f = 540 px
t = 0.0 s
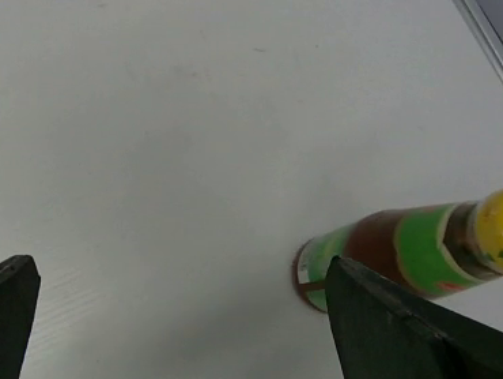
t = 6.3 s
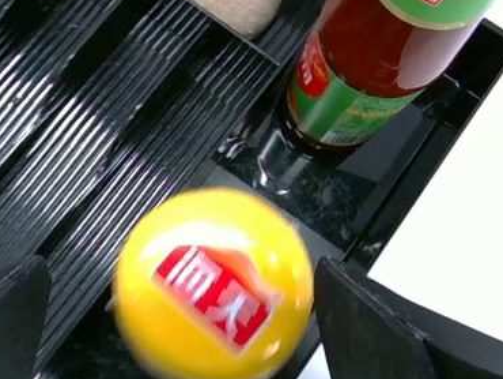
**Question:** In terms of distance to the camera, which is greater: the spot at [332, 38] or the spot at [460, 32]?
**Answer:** That's the spot at [332, 38].

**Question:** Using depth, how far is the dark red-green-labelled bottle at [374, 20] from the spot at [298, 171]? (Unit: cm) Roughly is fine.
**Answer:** They're about 12 centimetres apart.

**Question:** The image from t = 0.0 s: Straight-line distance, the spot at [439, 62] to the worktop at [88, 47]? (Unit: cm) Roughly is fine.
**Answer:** Looks like 27 centimetres.

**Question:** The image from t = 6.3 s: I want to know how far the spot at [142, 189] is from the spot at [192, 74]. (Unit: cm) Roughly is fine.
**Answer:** Best guess: 6 centimetres.

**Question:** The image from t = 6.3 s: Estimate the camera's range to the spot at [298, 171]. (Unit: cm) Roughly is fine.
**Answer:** Looks like 29 centimetres.

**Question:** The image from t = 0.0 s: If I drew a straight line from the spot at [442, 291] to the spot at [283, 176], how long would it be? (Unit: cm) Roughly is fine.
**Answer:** ~16 centimetres

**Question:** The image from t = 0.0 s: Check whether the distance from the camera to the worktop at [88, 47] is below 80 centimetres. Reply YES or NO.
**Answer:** YES.

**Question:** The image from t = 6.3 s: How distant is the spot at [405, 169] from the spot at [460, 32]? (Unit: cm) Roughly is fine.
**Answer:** About 13 centimetres, straight-line.

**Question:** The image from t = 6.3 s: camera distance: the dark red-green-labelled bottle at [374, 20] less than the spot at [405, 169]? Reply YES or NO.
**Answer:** YES.

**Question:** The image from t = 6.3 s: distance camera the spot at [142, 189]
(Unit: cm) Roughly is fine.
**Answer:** About 26 centimetres.

